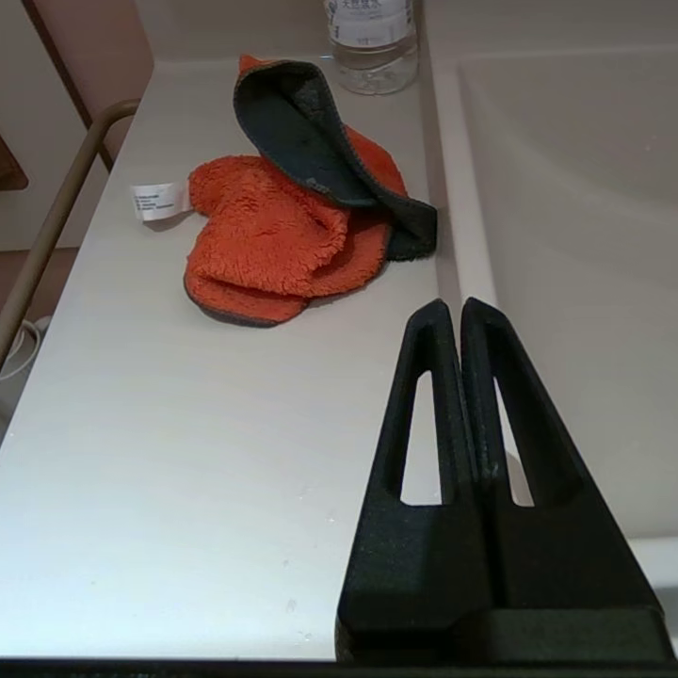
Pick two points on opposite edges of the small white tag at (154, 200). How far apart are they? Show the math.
Actual span ≈ 3.2 cm
Endpoints: (134, 204), (188, 196)
Span in pixels = sqrt((188 - 134)^2 + (204 - 196)^2) = 55 px
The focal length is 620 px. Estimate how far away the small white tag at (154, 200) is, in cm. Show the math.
Distance from the camera = focal length * actual span / span in pixels = 620 * 3.2 / 55 = 36.1 cm
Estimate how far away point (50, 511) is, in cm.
27.5
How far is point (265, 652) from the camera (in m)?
0.235
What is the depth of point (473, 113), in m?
0.401
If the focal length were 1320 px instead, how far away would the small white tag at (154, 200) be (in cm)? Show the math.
Distance from the camera = focal length * actual span / span in pixels = 1320 * 3.2 / 55 = 76.8 cm
